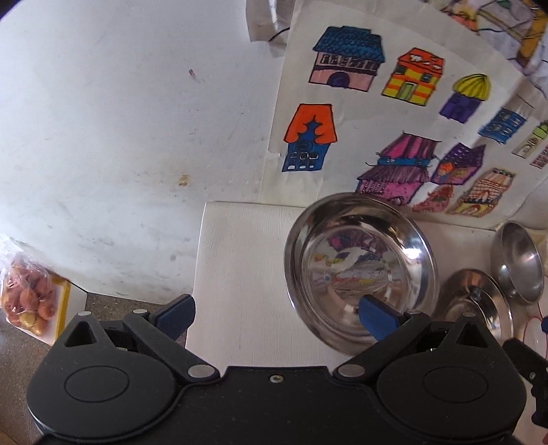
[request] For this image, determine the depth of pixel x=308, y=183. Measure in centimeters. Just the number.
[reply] 25
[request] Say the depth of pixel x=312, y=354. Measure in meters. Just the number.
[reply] 0.21
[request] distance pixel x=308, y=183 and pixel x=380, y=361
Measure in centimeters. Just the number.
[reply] 21
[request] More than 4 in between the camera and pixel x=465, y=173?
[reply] yep
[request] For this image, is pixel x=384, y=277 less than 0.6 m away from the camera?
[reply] yep
